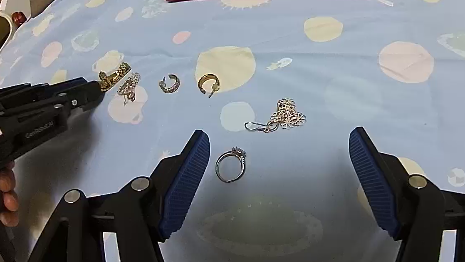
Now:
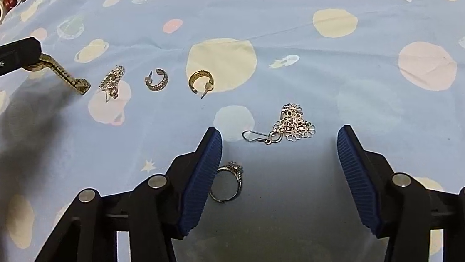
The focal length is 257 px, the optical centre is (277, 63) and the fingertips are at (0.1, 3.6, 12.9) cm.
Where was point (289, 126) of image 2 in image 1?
[283, 117]
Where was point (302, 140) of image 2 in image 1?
[295, 128]
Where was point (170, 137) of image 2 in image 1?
[183, 131]
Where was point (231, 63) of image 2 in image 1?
[234, 67]
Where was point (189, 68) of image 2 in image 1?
[198, 73]
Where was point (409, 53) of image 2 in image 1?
[389, 51]
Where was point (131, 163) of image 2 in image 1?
[148, 156]
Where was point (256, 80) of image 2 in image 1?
[255, 80]
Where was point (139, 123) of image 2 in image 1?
[155, 121]
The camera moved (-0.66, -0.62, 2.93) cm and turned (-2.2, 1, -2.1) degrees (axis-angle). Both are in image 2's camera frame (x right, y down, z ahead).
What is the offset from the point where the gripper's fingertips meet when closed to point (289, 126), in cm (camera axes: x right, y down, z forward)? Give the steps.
In image 1: (283, 117)
Lens distortion: small
Without the rotation = (283, 117) rotated by (2.2, -1, 2.1) degrees = (277, 107)
Disparity in y = 107 - 126 = -19 px
Pixels from centre = 107 - 63 = 44 px
Depth = (focal length * move down - pixels from centre * move ahead) / disparity = (257 * (-0.62) - 44 * 2.93) / (-19) = (-159.34 - 128.92) / (-19) = -288.26 / (-19) = 15.2 cm
Right of the camera = (x - centre x) * depth / focal length = (289 - 277) * 15.2 / 257 = 0.7 cm
Down from the camera = (y - centre y) * depth / focal length = (126 - 63) * 15.2 / 257 = 3.7 cm
Offset = (right, down, depth) - fingertips = (0.7, 3.7, 15.2) - (0.1, 3.6, 12.9) = (0.6, 0.1, 2.3) cm
Between the fingers? no
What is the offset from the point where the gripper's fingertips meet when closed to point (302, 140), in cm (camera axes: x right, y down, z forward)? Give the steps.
In image 1: (295, 128)
Lens distortion: small
Without the rotation = (295, 128) rotated by (2.2, -1, 2.1) degrees = (288, 118)
Disparity in y = 118 - 140 = -22 px
Pixels from centre = 118 - 63 = 55 px
Depth = (focal length * move down - pixels from centre * move ahead) / disparity = (257 * (-0.62) - 55 * 2.93) / (-22) = (-159.34 - 161.15) / (-22) = -320.49 / (-22) = 14.6 cm
Right of the camera: about 1.5 cm
Down from the camera: about 4.5 cm
Offset = (right, down, depth) - fingertips = (1.5, 4.5, 14.6) - (0.1, 3.6, 12.9) = (1.4, 0.9, 1.7) cm
Between the fingers? maybe
